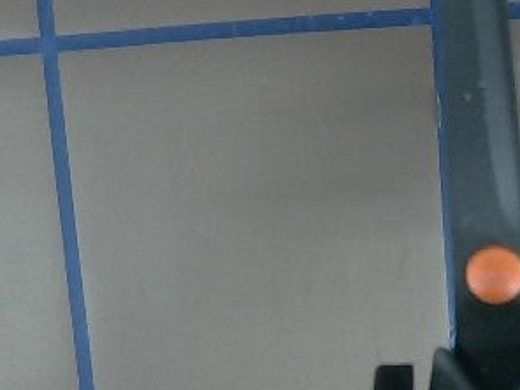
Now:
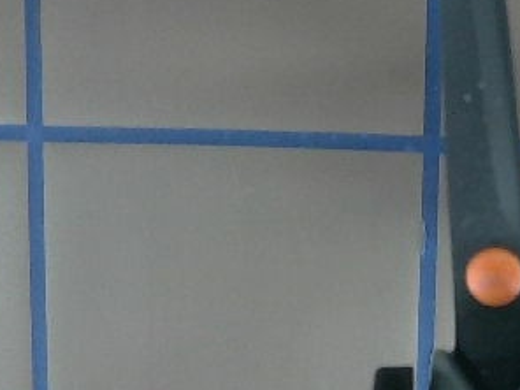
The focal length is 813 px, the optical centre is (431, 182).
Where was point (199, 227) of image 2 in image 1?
[217, 122]
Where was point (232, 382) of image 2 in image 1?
[264, 274]
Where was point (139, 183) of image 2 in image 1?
[155, 85]
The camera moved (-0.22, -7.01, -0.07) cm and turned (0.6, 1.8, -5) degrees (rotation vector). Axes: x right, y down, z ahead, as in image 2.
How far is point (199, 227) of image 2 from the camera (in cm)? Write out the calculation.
Same point in image 1: (217, 122)
Lens distortion: small
Without the rotation = (217, 122) rotated by (-0.6, -1.8, 5) degrees = (195, 110)
Parallax in y = 110 - 227 = -117 px
Pixels from centre = 110 - 182 = -72 px
Depth = (focal length * move down - pixels from centre * move ahead) / parallax = (813 * (-7.01) - (-72) * (-0.07)) / (-117) = (-5699.13 - 5.04) / (-117) = -5704.17 / (-117) = 48.8 cm
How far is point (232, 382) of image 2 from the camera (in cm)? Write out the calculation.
Same point in image 1: (264, 274)
Lens distortion: small
Without the rotation = (264, 274) rotated by (-0.6, -1.8, 5) degrees = (229, 267)
Parallax in y = 267 - 382 = -115 px
Pixels from centre = 267 - 182 = 85 px
Depth = (focal length * move down - pixels from centre * move ahead) / parallax = (813 * (-7.01) - 85 * (-0.07)) / (-115) = (-5699.13 - (-5.95)) / (-115) = -5693.18 / (-115) = 49.5 cm
